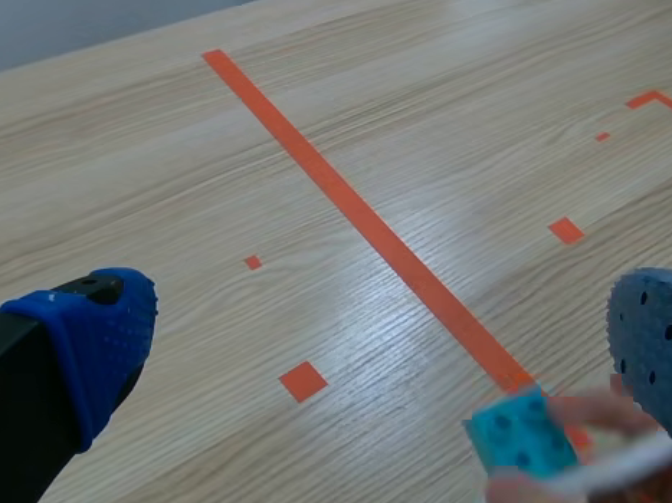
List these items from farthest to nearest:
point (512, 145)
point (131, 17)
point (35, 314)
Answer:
point (131, 17), point (512, 145), point (35, 314)

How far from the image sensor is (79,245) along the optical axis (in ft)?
1.22

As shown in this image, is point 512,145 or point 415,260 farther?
point 512,145

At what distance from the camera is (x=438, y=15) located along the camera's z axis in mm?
581

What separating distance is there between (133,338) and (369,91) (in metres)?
0.42

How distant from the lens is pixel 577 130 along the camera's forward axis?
471 mm

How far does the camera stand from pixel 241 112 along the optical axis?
465mm

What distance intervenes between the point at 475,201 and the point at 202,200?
0.20 meters

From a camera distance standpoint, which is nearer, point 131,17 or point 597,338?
point 597,338

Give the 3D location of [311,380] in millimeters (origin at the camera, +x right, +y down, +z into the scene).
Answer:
(-14, 73, 317)

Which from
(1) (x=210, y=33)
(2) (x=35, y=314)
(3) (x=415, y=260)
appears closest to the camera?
(2) (x=35, y=314)

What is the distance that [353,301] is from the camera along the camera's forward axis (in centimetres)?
35.2

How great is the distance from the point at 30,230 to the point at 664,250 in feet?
1.42

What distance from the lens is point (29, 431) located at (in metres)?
0.08

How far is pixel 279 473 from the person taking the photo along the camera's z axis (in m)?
0.28

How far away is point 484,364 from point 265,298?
13.7 cm

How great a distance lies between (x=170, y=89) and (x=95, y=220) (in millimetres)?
152

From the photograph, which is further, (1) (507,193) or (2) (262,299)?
(1) (507,193)

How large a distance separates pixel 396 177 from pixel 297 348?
0.530ft

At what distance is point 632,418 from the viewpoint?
0.725 feet

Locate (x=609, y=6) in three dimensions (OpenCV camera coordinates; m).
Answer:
(0.294, -0.264, 0.610)

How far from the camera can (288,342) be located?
0.33 meters

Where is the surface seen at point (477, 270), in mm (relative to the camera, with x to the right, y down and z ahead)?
(93, 13, 371)
